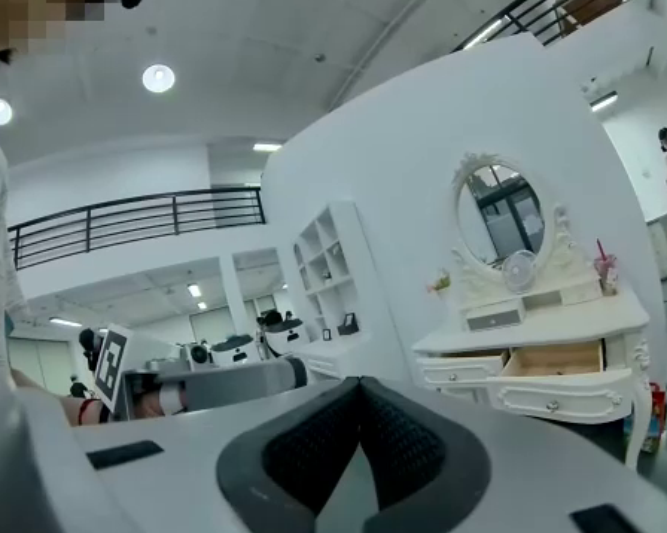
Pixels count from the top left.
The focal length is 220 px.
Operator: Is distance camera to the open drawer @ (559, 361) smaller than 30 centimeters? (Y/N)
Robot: N
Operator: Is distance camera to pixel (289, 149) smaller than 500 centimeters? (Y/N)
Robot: Y
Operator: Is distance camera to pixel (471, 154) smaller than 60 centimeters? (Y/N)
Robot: N
